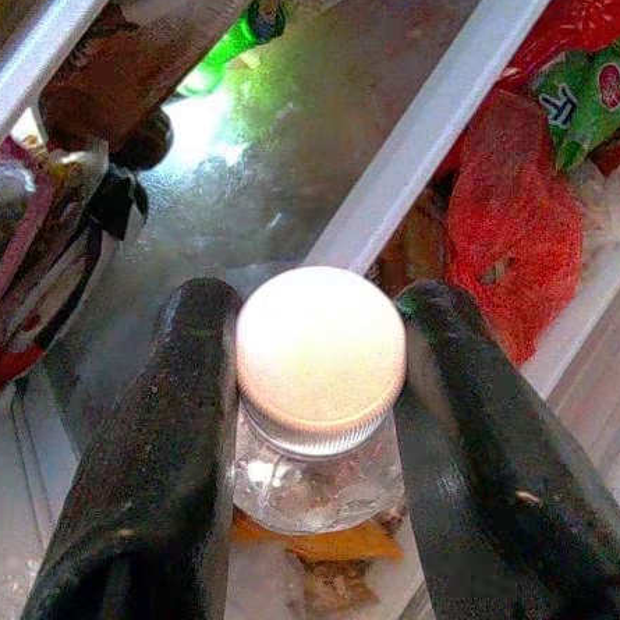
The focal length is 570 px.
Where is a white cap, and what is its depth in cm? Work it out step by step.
Position in the image: (321, 337)
Endpoints: (320, 266), (320, 454)
Span in the image = 454 - 266 = 188 px
Real span: about 2.9 cm
Depth = focal length * real span / span in the image = 570 * 2.9 / 188 = 8.8 cm
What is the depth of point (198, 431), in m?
0.06
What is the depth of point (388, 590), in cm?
39.8
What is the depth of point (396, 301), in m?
0.10
